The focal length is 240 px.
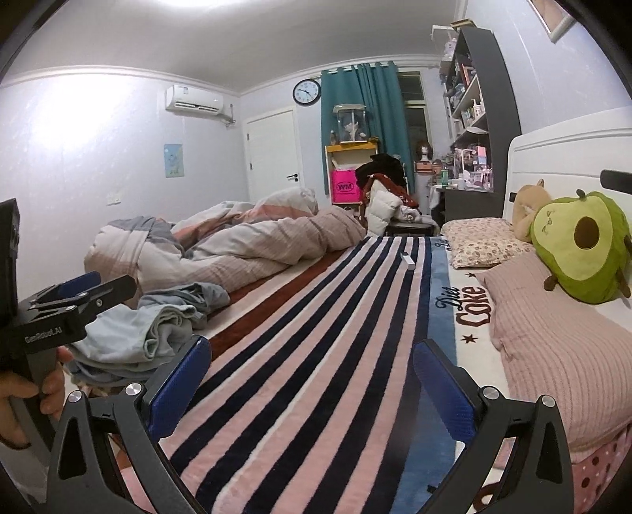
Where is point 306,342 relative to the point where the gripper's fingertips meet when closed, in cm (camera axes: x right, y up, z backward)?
(-0.9, -12.8, -40.1)

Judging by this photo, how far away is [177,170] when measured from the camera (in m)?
2.42

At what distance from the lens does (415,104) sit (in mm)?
2381

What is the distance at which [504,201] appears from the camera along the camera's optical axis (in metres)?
1.10

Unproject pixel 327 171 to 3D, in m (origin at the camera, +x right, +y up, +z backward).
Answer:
(0.218, 1.259, -2.973)

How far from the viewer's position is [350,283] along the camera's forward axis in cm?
83.3

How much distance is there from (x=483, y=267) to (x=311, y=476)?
88.2 cm

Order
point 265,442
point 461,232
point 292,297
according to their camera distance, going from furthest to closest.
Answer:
point 461,232 > point 292,297 > point 265,442

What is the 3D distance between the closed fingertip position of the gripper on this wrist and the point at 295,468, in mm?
249

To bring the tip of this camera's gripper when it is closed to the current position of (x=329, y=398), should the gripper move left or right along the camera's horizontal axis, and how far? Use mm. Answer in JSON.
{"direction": "right", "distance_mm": 30}

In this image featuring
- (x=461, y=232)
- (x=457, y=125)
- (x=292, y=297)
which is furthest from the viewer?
(x=457, y=125)

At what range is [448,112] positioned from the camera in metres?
1.97

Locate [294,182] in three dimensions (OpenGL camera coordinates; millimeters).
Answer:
(-222, 1230, -3336)

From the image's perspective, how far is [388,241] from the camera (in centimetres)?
127.2

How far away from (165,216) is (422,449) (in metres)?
2.89

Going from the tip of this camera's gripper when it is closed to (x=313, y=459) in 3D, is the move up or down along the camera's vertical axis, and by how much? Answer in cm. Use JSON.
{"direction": "down", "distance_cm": 21.7}

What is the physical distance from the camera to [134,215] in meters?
1.98

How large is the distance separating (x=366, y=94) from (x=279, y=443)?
3321mm

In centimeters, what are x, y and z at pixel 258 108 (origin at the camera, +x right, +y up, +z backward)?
(-79.3, 246.7, -310.6)

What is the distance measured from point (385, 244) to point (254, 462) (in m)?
1.17

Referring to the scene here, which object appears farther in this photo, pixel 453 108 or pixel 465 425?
pixel 453 108

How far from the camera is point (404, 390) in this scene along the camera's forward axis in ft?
1.17

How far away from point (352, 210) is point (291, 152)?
1.27m

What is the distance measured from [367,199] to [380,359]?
75.03 inches

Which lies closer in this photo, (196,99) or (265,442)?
(265,442)

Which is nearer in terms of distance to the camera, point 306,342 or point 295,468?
point 295,468

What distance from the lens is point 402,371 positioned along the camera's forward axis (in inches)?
15.92
